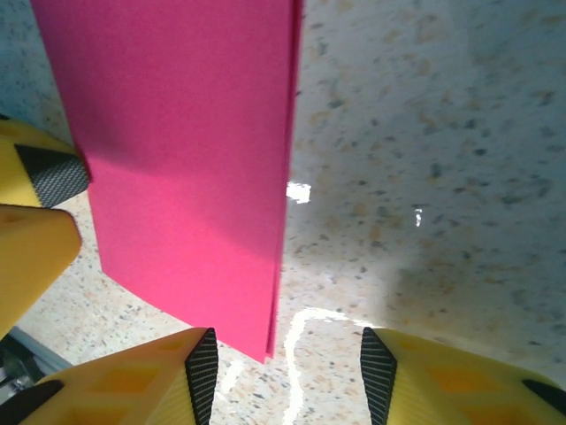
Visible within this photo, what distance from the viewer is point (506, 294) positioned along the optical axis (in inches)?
3.05

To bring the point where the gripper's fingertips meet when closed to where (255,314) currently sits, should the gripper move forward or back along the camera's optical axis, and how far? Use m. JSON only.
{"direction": "forward", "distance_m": 0.034}

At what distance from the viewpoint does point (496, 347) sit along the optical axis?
0.08 meters

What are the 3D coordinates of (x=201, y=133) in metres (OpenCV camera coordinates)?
(-0.024, -0.024, 0.101)

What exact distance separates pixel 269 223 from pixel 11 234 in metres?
0.07

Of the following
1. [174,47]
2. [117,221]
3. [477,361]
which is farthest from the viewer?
[117,221]

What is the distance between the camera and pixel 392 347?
0.07 metres

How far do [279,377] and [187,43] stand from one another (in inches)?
4.80

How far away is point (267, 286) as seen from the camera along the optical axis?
11.7cm

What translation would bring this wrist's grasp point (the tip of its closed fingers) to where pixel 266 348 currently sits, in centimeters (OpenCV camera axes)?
(-0.8, 1.6, 4.0)

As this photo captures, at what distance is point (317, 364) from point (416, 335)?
0.137 feet

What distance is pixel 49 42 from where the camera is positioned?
4.59 inches

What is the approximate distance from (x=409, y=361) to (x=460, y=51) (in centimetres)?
5.9

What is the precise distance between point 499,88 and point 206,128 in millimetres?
72

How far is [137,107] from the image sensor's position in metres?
0.11

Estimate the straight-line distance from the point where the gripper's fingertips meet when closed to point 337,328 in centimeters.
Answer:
2.2

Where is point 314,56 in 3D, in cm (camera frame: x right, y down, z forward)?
(0.7, -3.5, 7.5)

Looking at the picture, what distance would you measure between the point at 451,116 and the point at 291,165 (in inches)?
1.54

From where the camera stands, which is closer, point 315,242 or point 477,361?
point 477,361

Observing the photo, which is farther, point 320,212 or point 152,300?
point 152,300

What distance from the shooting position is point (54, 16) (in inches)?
4.32

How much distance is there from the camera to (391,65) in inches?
2.69

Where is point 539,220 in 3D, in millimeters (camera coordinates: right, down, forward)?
(50, 1, 67)

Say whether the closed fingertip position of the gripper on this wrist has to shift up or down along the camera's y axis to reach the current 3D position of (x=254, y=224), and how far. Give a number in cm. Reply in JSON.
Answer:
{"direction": "up", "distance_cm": 3.2}

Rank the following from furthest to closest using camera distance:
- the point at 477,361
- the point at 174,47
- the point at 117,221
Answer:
the point at 117,221
the point at 174,47
the point at 477,361

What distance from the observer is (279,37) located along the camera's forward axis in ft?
0.25
